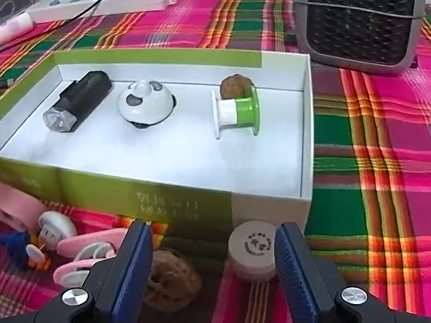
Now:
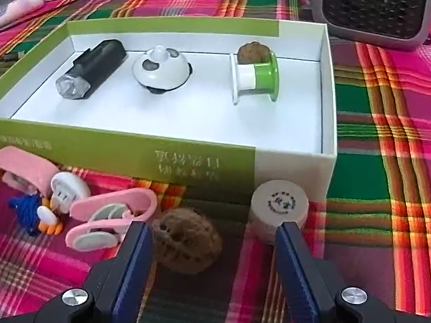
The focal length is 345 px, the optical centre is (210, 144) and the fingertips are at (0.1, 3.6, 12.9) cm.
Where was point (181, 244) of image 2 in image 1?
[160, 285]
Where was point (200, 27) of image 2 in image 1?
[184, 58]
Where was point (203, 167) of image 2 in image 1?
[182, 208]
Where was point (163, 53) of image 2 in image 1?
[146, 87]
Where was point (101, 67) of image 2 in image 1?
[87, 99]
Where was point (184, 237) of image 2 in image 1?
[163, 279]
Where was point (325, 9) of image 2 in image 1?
[309, 36]
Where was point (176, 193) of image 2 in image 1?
[158, 231]
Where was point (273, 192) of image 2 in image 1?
[250, 233]
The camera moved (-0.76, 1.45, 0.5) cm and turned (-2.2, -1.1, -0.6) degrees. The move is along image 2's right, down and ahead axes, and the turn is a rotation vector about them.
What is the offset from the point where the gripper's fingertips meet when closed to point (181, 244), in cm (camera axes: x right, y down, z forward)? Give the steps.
Same point in image 1: (160, 285)
Lens distortion: too large to triangulate
Estimated depth ≈ 13.5 cm
Right of the camera = (x − centre x) × depth / focal length = (181 − 210) × 13.5 / 345 = -1.1 cm
Down from the camera = (y − centre y) × depth / focal length = (244 − 144) × 13.5 / 345 = 3.9 cm
From the fingertips = (right, down, depth) − fingertips = (-1.1, 3.9, 13.5) − (0.1, 3.6, 12.9) = (-1.2, 0.3, 0.6) cm
Between the fingers? yes
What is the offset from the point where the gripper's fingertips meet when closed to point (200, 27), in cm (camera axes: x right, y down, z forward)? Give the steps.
Same point in image 1: (184, 58)
Lens distortion: too large to triangulate
Estimated depth ≈ 27.1 cm
Right of the camera ≈ -0.9 cm
Down from the camera ≈ -9.6 cm
From the fingertips = (right, down, depth) − fingertips = (-0.9, -9.6, 27.1) − (0.1, 3.6, 12.9) = (-1.0, -13.2, 14.2) cm
Between the fingers? no
